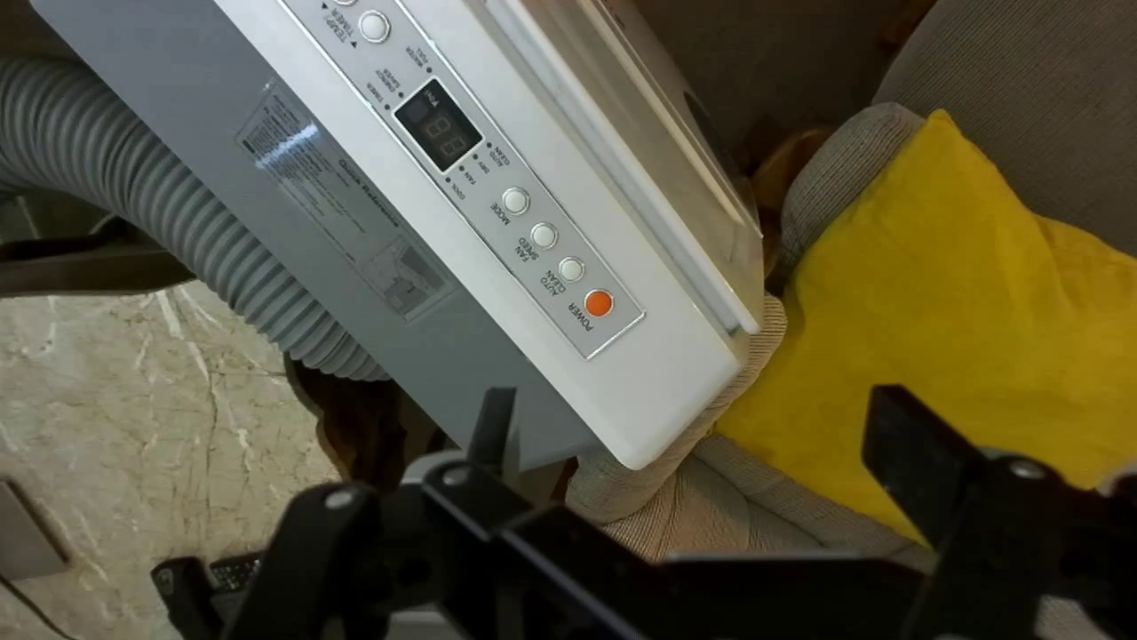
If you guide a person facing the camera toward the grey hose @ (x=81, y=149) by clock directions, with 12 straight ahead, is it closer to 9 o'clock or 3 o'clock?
3 o'clock.
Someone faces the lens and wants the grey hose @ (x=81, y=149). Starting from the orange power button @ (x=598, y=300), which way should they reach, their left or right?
Right.
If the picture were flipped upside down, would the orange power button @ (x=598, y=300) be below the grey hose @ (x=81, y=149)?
No.
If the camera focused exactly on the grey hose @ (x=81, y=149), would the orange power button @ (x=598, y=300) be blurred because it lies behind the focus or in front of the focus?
In front of the focus.
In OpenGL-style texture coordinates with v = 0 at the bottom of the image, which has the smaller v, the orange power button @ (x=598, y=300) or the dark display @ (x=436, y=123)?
The orange power button.
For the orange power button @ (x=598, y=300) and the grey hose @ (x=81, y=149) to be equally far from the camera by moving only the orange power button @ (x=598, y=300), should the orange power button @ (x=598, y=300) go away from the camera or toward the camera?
Away from the camera.
